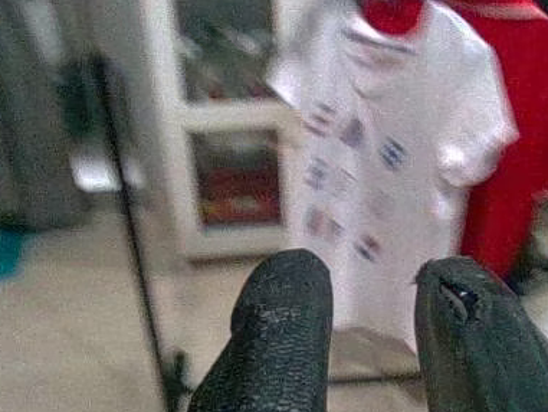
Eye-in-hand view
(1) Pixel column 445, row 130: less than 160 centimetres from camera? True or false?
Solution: True
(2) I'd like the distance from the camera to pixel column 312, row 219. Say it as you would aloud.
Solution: One hundred one centimetres
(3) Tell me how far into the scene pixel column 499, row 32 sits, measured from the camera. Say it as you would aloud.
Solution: Seventy-five centimetres
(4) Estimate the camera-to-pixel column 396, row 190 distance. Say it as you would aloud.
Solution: Eighty-nine centimetres
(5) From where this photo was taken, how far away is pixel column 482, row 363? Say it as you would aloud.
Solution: Six centimetres
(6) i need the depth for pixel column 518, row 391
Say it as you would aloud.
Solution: Six centimetres
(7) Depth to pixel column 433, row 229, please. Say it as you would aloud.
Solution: Eighty-five centimetres
